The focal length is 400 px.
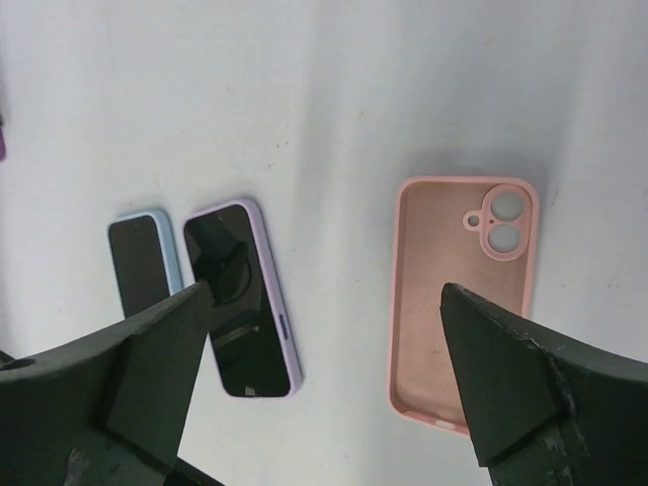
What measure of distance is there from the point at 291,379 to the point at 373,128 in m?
0.181

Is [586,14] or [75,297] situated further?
[75,297]

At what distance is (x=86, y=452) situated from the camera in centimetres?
7.4

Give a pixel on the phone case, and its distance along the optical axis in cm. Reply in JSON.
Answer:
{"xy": [435, 243], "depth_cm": 23.4}

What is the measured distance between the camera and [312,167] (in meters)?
0.265

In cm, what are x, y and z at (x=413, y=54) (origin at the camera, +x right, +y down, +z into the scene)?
(4.9, -11.0, 22.5)

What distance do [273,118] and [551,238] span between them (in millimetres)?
189

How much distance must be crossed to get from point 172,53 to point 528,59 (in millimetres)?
255

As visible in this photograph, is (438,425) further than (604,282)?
Yes

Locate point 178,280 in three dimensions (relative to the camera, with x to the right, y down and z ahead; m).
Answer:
(-0.127, 0.030, 0.334)

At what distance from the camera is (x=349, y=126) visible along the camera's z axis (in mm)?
249

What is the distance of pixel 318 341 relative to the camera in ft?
0.925

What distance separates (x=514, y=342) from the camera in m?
0.090

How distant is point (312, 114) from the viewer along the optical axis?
260mm

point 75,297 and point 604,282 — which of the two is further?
point 75,297

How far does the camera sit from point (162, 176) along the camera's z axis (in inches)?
13.04

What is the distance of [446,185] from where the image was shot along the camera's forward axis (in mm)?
226

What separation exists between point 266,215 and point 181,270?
102 millimetres
